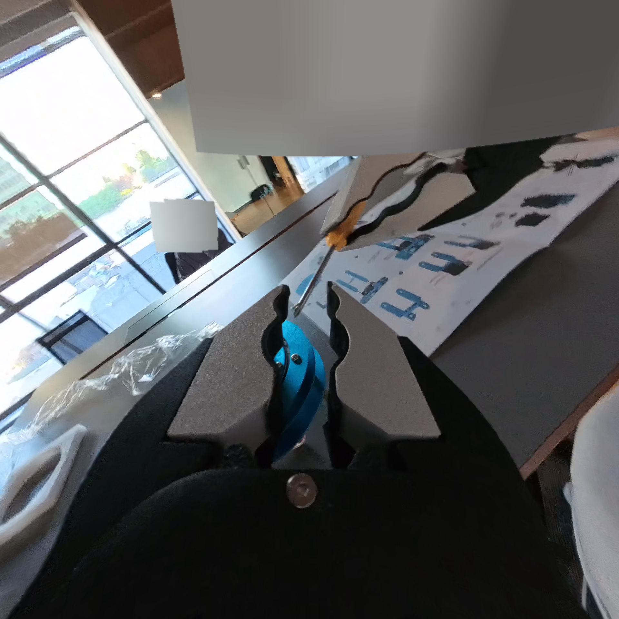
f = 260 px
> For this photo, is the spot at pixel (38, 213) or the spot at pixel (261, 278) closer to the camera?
The spot at pixel (261, 278).
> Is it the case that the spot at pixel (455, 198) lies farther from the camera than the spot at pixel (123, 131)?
No.
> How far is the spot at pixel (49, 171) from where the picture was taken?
2.57 meters.
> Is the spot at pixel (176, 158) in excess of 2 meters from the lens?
Yes.
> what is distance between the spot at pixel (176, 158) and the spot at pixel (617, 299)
3.70 meters.
